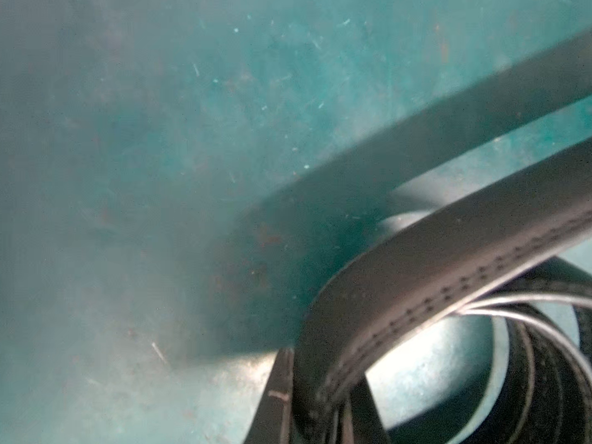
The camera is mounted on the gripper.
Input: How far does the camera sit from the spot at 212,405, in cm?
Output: 11
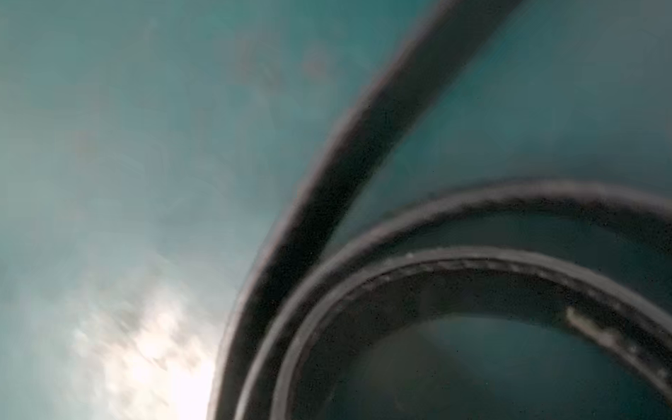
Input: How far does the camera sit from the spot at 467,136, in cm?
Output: 14
